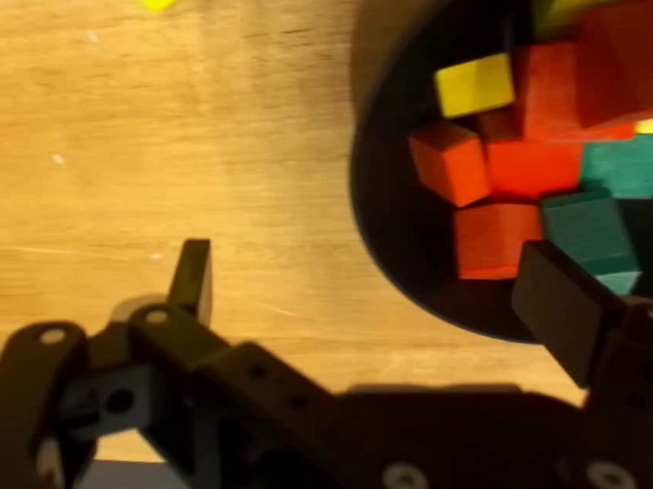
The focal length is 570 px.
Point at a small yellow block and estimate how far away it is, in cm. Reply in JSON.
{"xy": [473, 83], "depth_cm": 22.8}
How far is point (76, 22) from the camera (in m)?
0.256
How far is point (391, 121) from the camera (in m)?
0.244
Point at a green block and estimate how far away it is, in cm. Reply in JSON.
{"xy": [625, 166], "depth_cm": 23.2}
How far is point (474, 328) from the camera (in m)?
0.232
